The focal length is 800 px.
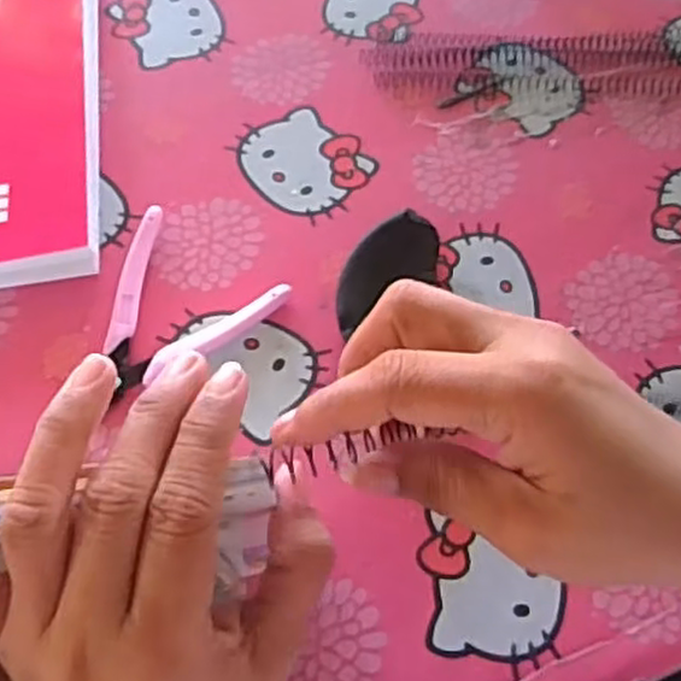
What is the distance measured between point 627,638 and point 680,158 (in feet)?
0.977

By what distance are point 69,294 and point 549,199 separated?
0.298 meters

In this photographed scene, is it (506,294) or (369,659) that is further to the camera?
(506,294)

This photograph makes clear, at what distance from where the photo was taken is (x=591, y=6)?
557 millimetres

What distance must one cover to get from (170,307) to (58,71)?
17.8 centimetres

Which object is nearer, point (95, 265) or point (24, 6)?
point (95, 265)

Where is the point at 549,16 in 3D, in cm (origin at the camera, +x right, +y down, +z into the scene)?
(15.4, -24.1, 55.3)

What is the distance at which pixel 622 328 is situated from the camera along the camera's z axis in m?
0.465

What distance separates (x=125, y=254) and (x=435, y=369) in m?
0.324

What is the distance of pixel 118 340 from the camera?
468 millimetres

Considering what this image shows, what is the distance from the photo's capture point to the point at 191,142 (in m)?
0.527

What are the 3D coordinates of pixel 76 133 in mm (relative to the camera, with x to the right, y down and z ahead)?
(-163, -132, 502)

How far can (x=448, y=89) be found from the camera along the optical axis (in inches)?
21.01

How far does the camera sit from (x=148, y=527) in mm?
224

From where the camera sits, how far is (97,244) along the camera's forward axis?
0.497 meters

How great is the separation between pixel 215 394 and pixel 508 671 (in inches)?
9.80

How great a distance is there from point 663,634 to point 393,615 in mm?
133

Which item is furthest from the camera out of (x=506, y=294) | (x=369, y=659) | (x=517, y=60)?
(x=517, y=60)

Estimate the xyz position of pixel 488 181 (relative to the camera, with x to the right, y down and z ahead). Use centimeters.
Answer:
(9.7, -10.5, 50.6)

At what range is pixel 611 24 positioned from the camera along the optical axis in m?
0.549

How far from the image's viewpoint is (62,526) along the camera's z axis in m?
0.225

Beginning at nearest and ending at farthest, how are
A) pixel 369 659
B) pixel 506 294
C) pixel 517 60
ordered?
1. pixel 369 659
2. pixel 506 294
3. pixel 517 60

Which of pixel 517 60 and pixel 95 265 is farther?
pixel 517 60
